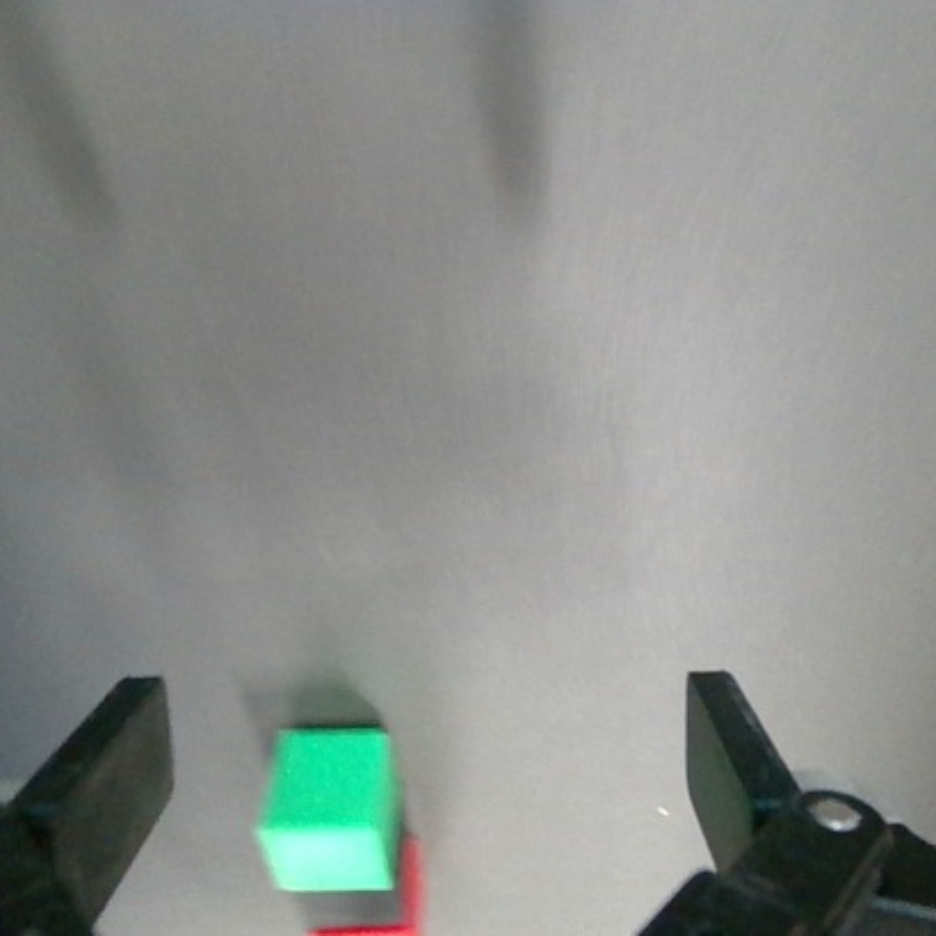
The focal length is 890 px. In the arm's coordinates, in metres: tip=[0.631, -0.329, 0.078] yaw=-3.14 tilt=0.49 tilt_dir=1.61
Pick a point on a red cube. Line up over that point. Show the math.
Red cube: pixel (412, 884)
Going straight down, the gripper lands at: (439, 459)
Error right in the image: about -0.020 m
Error up in the image: about -0.198 m
Image right, in the arm's axes = (cos(yaw), sin(yaw)) = (cos(-3.14), sin(-3.14)) = (-1.000, -0.002)
Image up, in the arm's axes = (-sin(yaw), cos(yaw)) = (0.002, -1.000)
Move = error right * image right + error up * image up = -0.020 * (-1.000, -0.002) + (-0.198) * (0.002, -1.000) = (0.020, 0.198) m
New position = tip + move = (0.631, -0.329) + (0.020, 0.198) = (0.651, -0.131) m
Distance to move = sqrt(0.020^2 + 0.198^2) = 0.199 m
Already lined up (within 0.02 m)? 0.199 >= 0.02, so no
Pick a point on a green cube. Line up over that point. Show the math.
Green cube: pixel (327, 809)
Going straight down, the gripper lands at: (439, 459)
Error right in the image: about -0.039 m
Error up in the image: about -0.110 m
Image right, in the arm's axes = (cos(yaw), sin(yaw)) = (cos(-3.14), sin(-3.14)) = (-1.000, -0.002)
Image up, in the arm's axes = (-sin(yaw), cos(yaw)) = (0.002, -1.000)
Move = error right * image right + error up * image up = -0.039 * (-1.000, -0.002) + (-0.110) * (0.002, -1.000) = (0.039, 0.110) m
New position = tip + move = (0.631, -0.329) + (0.039, 0.110) = (0.670, -0.219) m
Distance to move = sqrt(0.039^2 + 0.110^2) = 0.117 m
Already lined up (within 0.02 m)? 0.117 >= 0.02, so no
